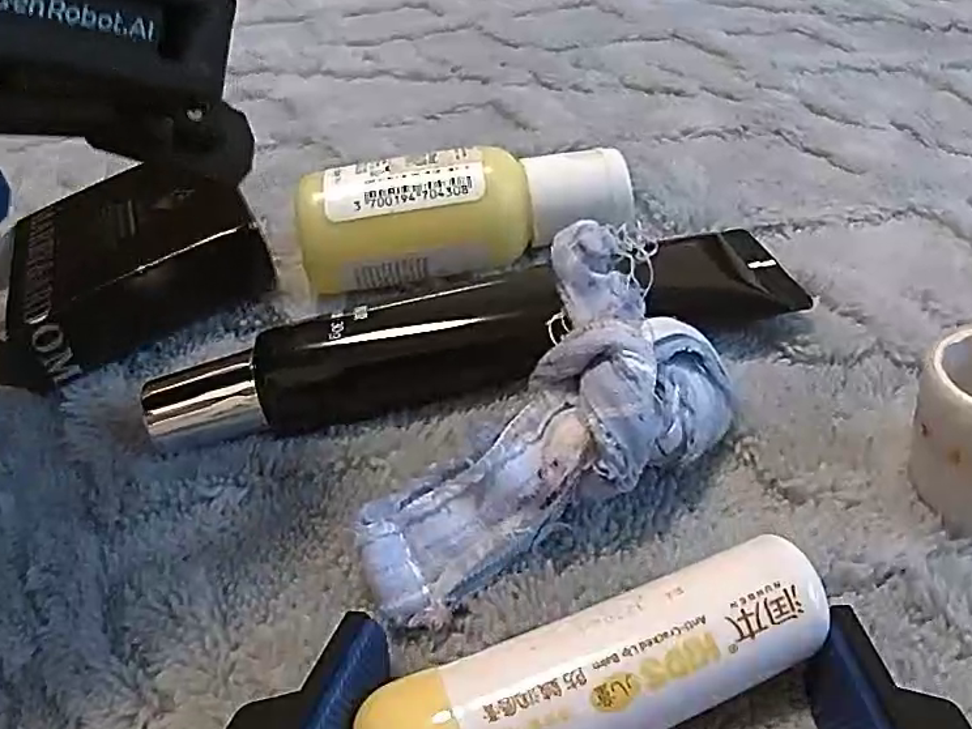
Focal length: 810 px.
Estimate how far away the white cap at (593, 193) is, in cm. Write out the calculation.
True size ≈ 2.4 cm
Endpoints: (531, 202), (632, 189)
Size in the image = √((632 - 531)² + (202 - 189)²) = 102 px
Depth = focal length · true size / size in the image = 810 · 2.4 / 102 = 19.1 cm
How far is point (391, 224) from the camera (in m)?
0.175
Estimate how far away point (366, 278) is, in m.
0.182
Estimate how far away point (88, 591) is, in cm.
13.0
